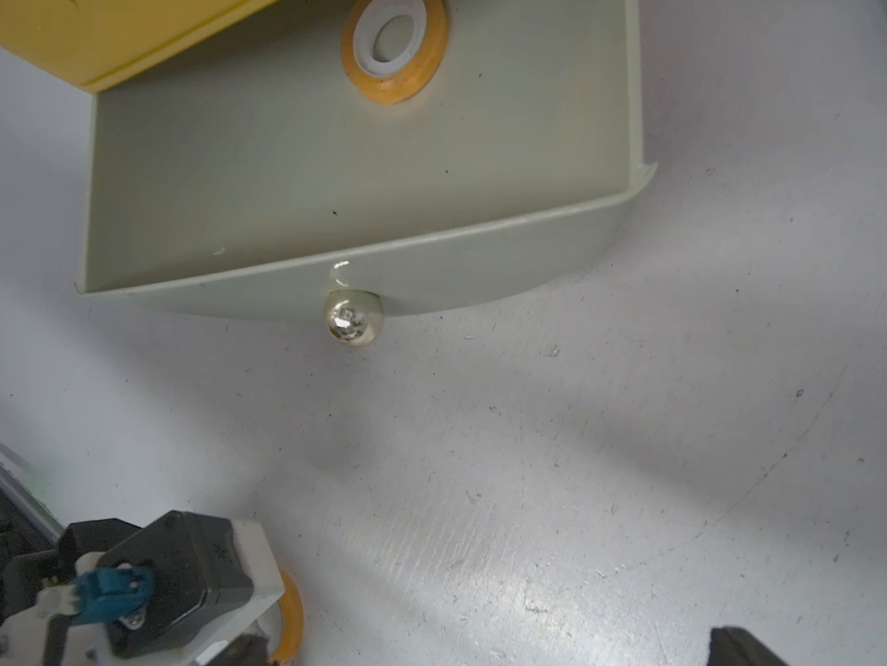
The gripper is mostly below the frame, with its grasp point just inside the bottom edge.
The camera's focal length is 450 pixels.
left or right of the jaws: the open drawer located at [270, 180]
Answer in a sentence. To center on the open drawer located at [270, 180], the arm must translate left.
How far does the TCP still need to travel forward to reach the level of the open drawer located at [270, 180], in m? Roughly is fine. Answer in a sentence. The remaining forward travel before the fingers are even with the open drawer located at [270, 180] is 0.20m.
